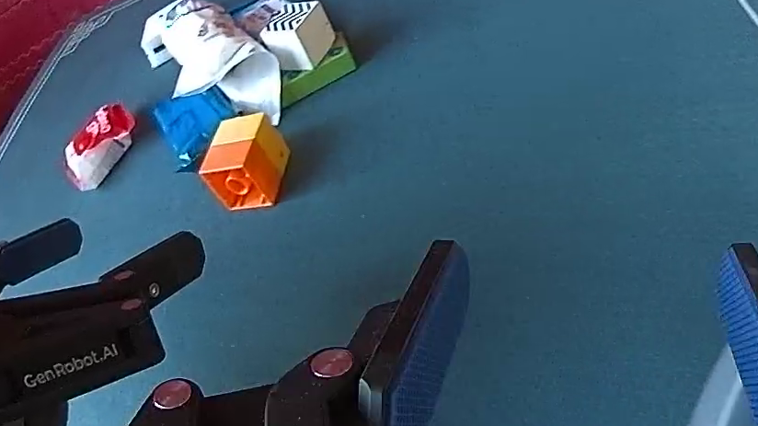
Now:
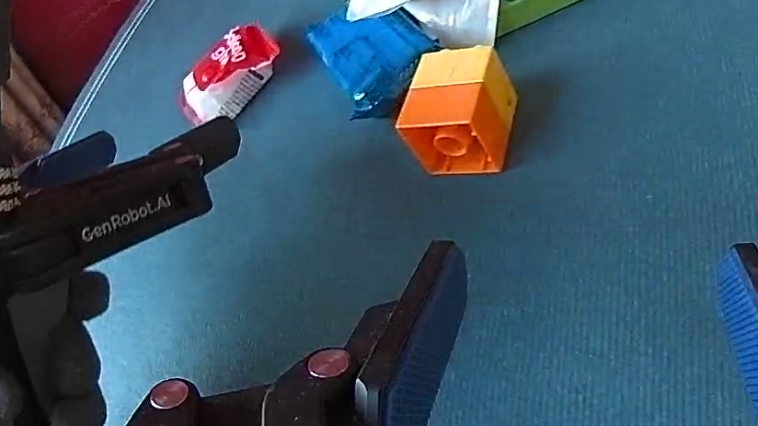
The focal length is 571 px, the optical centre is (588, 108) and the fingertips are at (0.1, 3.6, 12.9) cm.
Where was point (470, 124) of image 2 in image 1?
[243, 168]
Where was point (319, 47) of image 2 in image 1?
[160, 120]
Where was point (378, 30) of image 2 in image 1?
[199, 105]
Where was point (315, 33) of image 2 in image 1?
[158, 109]
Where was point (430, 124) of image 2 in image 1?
[218, 170]
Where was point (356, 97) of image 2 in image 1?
[181, 156]
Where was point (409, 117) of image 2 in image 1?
[207, 166]
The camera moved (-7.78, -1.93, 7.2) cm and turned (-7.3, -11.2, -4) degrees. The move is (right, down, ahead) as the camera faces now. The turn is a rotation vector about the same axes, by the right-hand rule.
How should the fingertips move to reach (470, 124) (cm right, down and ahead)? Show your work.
In image 1: (243, 168)
Lens distortion: too large to triangulate
Depth ≈ 20.1 cm
Right of the camera = (x - centre x) × depth / focal length = (470 - 588) × 20.1 / 571 = -4.2 cm
Down from the camera = (y - centre y) × depth / focal length = (124 - 108) × 20.1 / 571 = 0.6 cm
Offset = (right, down, depth) - fingertips = (-4.2, 0.6, 20.1) - (0.1, 3.6, 12.9) = (-4.3, -3.0, 7.2) cm
Would the fingertips close on that exact spot? no
